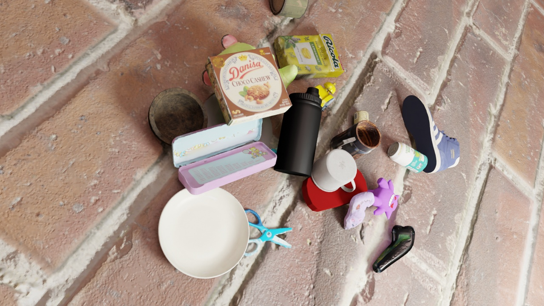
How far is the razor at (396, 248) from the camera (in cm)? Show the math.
Edge pixels: (406, 225), (380, 272)
Real size across the line of sight ≈ 12.9 cm
Apparent size = √((406 − 380)² + (272 − 225)²) = 54 px
Focal length ≈ 390 px
Depth = focal length × real size ÷ apparent size = 390 × 12.9 ÷ 54 = 93.2 cm
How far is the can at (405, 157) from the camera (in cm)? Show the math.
Edge pixels: (389, 147), (425, 167)
Real size across the line of sight ≈ 11.4 cm
Apparent size = √((425 − 389)² + (167 − 147)²) = 41 px
Depth = focal length × real size ÷ apparent size = 390 × 11.4 ÷ 41 = 108.4 cm
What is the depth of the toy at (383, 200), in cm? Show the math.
Edge pixels: (388, 180), (388, 218)
Real size across the line of sight ≈ 9.7 cm
Apparent size = 218 − 180 = 38 px
Depth = focal length × real size ÷ apparent size = 390 × 9.7 ÷ 38 = 99.6 cm
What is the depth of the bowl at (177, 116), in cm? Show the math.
Edge pixels: (150, 127), (201, 101)
Real size across the line of sight ≈ 11.9 cm
Apparent size = √((201 − 150)² + (127 − 101)²) = 57 px
Depth = focal length × real size ÷ apparent size = 390 × 11.9 ÷ 57 = 81.4 cm
